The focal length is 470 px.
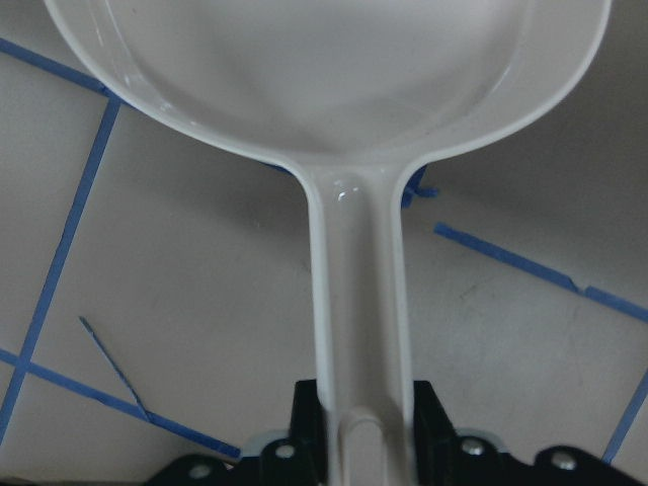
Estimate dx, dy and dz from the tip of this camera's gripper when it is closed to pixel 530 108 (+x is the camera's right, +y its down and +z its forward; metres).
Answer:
(0.061, -0.107, 0.010)

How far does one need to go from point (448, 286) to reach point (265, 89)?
0.764 feet

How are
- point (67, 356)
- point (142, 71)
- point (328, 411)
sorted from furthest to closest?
point (67, 356)
point (142, 71)
point (328, 411)

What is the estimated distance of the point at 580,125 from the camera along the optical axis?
359 millimetres

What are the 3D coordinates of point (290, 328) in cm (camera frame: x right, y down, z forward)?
(-3.0, 6.8, 37.9)

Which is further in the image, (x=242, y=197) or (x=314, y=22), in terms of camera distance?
(x=242, y=197)

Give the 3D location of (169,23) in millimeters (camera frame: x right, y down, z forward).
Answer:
(-65, -92, 195)

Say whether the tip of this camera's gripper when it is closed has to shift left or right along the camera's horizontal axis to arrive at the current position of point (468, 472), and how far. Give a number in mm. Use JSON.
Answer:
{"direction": "right", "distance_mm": 19}

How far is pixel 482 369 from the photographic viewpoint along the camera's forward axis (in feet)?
1.238

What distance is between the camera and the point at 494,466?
0.106m

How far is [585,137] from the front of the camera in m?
0.360

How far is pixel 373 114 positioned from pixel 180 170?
216 millimetres

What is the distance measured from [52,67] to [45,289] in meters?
0.176

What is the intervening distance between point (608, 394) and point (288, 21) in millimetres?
369

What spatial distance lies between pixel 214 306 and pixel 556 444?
0.984 feet

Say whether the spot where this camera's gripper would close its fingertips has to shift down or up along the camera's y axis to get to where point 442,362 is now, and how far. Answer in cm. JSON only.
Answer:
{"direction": "down", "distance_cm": 3.8}

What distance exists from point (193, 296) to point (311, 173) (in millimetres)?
261

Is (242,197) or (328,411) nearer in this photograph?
(328,411)

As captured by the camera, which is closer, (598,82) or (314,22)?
(314,22)

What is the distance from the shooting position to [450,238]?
1.212 ft

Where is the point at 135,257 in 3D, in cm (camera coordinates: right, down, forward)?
(-15.4, 1.0, 37.8)

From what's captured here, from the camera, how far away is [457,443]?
11.4cm

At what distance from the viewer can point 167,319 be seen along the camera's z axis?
0.381m

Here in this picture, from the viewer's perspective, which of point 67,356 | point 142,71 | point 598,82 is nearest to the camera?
point 142,71

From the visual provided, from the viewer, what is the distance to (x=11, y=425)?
0.392 metres

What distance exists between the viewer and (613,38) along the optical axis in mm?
353

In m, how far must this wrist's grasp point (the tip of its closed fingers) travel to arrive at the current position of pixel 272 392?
0.239
